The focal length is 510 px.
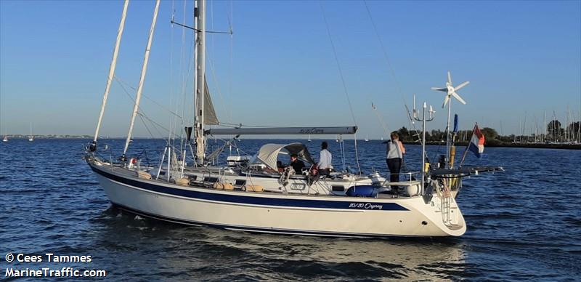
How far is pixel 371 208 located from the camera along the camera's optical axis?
46.2ft

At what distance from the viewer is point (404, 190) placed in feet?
48.3

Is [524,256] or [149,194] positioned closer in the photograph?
[524,256]

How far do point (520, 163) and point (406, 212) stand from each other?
4977 cm

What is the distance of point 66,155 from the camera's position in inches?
2751

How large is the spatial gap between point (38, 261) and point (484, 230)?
13.3 metres

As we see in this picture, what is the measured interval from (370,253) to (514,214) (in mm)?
9383

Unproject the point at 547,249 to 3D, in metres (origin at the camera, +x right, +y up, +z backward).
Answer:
(7.04, -2.98, -14.03)

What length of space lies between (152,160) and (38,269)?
106 feet

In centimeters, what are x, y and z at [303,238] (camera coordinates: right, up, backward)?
(39, -282, -1487)

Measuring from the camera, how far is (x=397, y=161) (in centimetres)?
1524

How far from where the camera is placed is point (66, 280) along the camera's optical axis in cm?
1131

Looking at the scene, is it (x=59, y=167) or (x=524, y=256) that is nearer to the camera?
(x=524, y=256)

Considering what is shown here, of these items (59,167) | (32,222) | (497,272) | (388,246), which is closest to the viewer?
(497,272)

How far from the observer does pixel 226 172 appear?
55.6 feet

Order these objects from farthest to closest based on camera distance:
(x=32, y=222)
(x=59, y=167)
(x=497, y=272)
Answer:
1. (x=59, y=167)
2. (x=32, y=222)
3. (x=497, y=272)

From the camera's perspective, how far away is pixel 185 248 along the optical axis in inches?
553

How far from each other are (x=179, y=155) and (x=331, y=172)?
651 cm

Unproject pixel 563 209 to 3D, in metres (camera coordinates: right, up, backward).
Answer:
(11.28, -2.84, -21.16)

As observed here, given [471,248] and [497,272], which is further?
[471,248]

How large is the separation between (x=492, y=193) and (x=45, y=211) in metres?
21.3

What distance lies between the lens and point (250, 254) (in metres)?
13.3

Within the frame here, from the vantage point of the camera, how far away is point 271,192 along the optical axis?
593 inches
